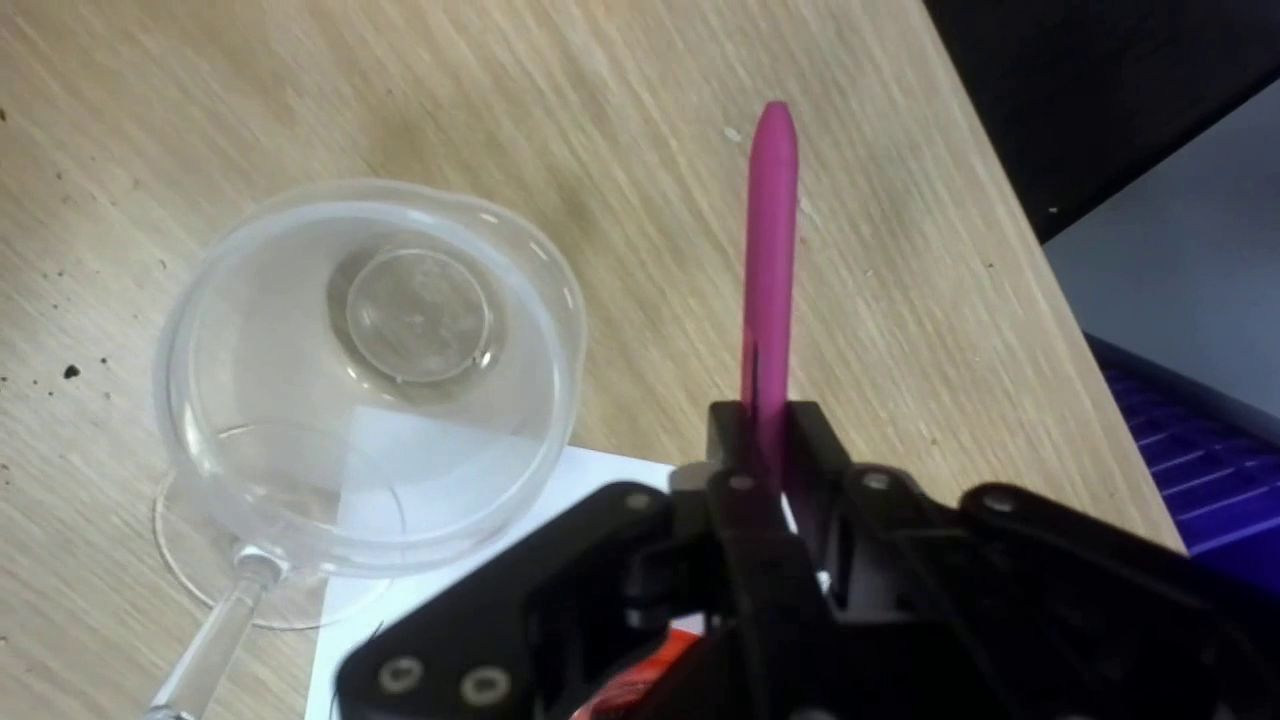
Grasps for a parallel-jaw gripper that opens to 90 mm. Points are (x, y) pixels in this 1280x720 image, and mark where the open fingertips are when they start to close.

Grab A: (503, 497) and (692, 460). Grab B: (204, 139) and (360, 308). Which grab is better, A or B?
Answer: B

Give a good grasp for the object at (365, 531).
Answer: [[141, 216], [352, 316]]

